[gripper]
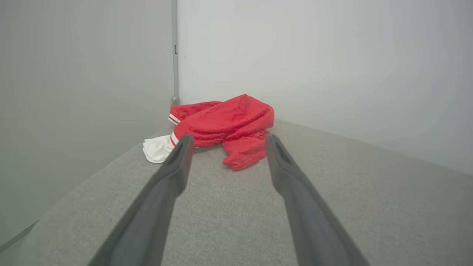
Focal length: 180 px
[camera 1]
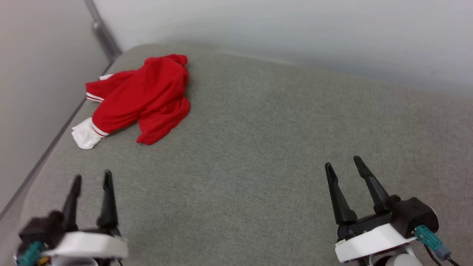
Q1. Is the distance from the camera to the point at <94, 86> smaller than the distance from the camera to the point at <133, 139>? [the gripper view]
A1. yes

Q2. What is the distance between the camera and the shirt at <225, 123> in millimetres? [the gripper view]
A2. I'd say 350 mm.

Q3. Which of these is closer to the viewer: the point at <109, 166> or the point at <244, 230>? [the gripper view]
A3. the point at <244, 230>

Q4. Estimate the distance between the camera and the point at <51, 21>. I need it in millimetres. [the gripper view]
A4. 371 mm.

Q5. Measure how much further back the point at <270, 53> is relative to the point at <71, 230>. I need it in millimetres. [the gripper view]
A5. The point at <270, 53> sits 426 mm further back.

